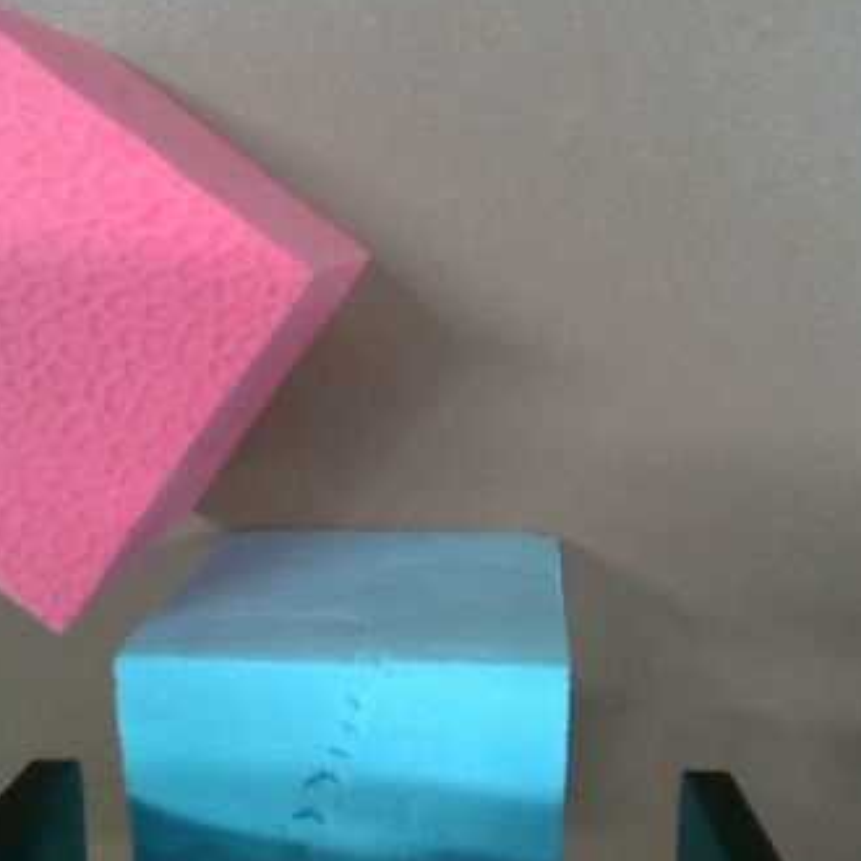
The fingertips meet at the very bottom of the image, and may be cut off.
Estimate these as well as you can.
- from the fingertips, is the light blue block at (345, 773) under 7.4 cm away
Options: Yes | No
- Yes
